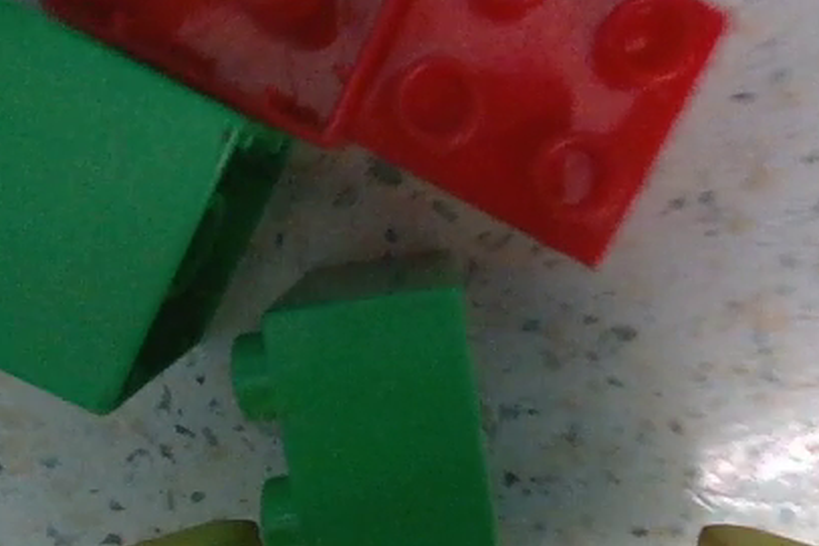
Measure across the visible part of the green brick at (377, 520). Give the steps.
Actual span ≈ 2.3 cm
Opposite edges: (265, 538), (490, 504)
Span in pixels = √((490 - 265)² + (538 - 504)²) = 228 px
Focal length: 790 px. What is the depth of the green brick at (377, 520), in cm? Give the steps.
Distance from the camera = focal length · actual span / span in pixels = 790 · 2.3 / 228 = 8.0 cm
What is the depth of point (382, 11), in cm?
7.8
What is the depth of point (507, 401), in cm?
10.8
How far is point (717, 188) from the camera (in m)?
0.105
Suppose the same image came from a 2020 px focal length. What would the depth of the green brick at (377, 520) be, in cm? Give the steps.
Distance from the camera = focal length · actual span / span in pixels = 2020 · 2.3 / 228 = 20.4 cm
